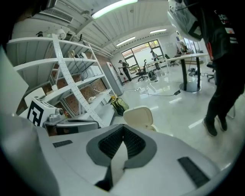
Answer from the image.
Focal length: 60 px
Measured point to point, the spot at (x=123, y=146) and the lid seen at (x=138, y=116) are 0.63 m apart.
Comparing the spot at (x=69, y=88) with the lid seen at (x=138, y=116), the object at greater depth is the spot at (x=69, y=88).
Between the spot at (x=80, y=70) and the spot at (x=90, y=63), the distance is 0.32 m.
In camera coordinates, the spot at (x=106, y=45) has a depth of 2.42 m.
